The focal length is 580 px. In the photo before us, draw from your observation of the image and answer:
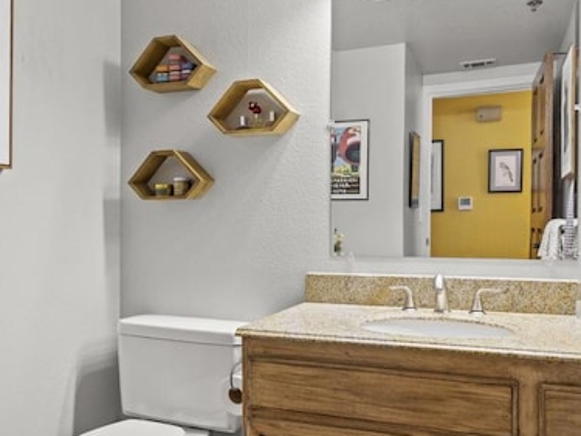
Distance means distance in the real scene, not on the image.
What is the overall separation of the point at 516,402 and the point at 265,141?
132cm

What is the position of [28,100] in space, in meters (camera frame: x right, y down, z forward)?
(-0.93, -0.42, 2.06)

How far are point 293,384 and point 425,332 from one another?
0.51m

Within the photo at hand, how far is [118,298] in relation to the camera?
8.33ft

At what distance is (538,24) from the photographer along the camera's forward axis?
1961 mm

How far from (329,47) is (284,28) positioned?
0.20 m

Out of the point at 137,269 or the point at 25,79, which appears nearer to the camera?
the point at 25,79

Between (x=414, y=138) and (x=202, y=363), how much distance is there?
1104 millimetres

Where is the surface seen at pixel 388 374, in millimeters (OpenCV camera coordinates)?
(253, 406, 1515)

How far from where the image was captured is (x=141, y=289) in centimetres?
250

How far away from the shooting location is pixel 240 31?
2335 millimetres

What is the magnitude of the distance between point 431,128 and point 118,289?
1.47 metres

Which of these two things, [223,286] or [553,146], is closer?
[553,146]

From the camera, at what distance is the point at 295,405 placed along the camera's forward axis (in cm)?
162

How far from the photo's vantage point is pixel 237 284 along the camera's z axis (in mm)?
2334

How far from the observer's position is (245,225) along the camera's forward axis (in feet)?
7.61

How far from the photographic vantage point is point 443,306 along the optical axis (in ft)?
6.34

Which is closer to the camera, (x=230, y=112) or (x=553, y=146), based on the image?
(x=553, y=146)

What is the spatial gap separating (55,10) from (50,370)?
1342mm

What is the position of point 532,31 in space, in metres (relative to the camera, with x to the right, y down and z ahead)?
(0.81, -0.62, 1.97)

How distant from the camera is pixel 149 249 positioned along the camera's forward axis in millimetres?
2486
